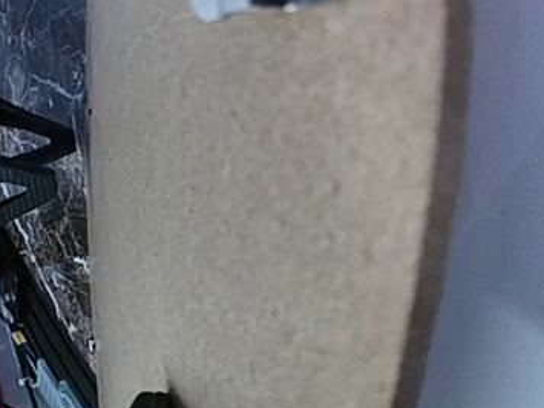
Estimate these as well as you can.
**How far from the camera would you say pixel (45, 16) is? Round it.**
Roughly 0.34 meters.

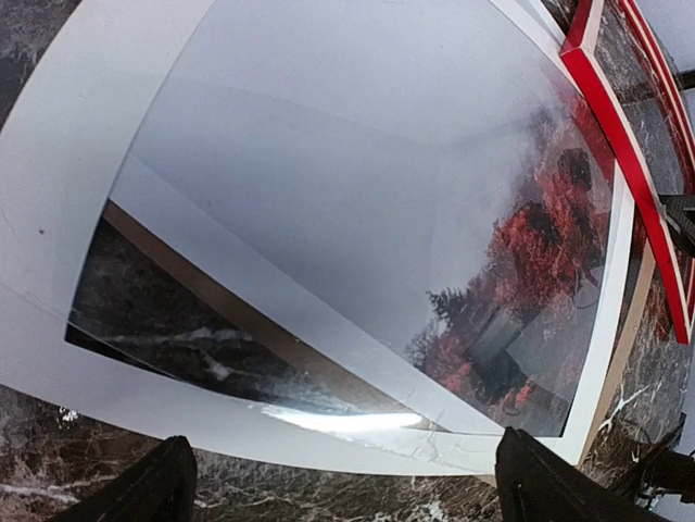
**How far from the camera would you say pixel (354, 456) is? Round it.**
Roughly 0.15 meters.

